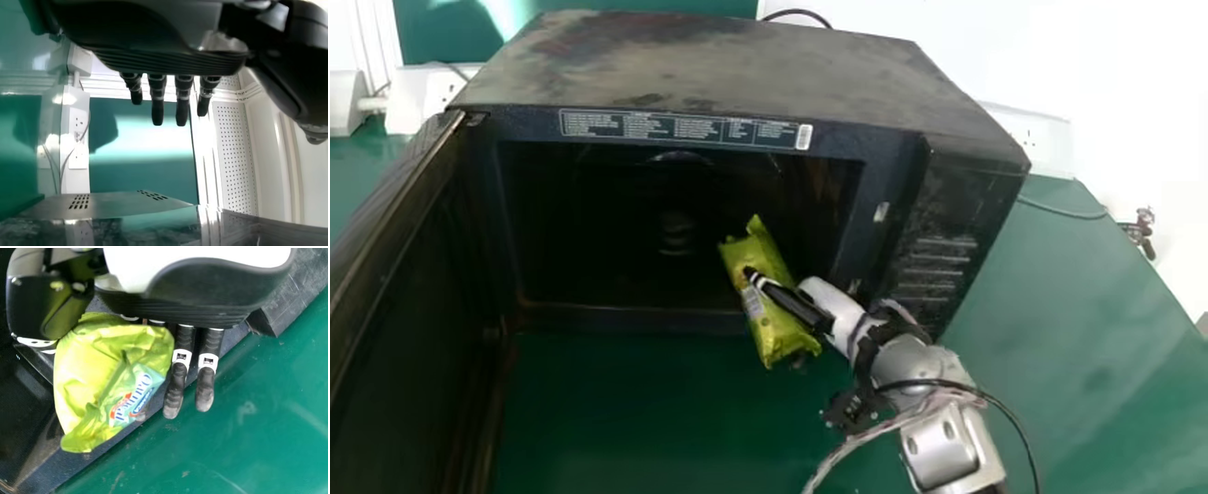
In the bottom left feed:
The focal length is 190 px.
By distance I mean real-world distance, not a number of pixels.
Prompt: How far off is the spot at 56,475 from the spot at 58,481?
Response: 0.016 meters.

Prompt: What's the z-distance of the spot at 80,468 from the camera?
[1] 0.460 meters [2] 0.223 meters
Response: [2]

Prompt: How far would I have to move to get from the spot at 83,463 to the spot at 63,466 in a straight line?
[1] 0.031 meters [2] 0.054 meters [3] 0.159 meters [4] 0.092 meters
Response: [1]

